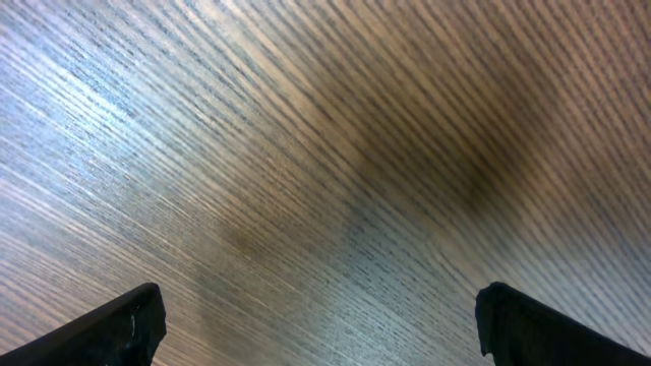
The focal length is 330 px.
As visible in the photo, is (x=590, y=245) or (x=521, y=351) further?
(x=590, y=245)

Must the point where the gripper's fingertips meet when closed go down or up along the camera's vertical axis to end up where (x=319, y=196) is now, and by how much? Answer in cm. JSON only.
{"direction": "up", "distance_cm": 2.9}

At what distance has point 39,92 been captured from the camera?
0.097 meters

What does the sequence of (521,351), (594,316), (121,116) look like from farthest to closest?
(594,316) → (121,116) → (521,351)

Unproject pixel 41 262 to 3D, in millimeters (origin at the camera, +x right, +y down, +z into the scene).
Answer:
(-109, 30, 125)

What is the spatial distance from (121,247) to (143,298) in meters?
0.045

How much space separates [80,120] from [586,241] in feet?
0.557

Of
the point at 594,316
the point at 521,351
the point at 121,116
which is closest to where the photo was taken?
the point at 521,351

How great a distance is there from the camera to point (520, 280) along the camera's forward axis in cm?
11.9

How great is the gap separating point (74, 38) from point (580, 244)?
170 mm

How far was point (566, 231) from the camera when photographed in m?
0.111

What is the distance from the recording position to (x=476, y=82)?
0.091m

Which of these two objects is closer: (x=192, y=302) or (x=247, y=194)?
(x=247, y=194)

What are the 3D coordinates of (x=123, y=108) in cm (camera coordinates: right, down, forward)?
(-6.1, -2.3, 9.8)

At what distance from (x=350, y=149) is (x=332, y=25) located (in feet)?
0.114

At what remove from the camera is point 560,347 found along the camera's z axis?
0.066 meters

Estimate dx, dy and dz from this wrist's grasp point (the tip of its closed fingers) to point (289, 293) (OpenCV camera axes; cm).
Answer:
(-1.3, 0.8, 3.1)

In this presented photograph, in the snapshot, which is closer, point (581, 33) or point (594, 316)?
point (581, 33)

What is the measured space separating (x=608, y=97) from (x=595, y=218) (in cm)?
4.1

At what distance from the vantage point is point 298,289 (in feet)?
0.410

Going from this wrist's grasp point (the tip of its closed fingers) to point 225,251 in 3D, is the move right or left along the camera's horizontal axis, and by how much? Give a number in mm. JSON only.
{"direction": "left", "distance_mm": 36}

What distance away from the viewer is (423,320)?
130 mm

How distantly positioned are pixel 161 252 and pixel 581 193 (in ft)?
0.476

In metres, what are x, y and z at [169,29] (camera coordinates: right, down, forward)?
(-0.043, -0.042, 0.089)

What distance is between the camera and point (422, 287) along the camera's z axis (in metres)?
0.122

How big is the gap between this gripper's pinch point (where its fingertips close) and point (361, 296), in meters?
0.034

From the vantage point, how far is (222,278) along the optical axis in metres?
0.124
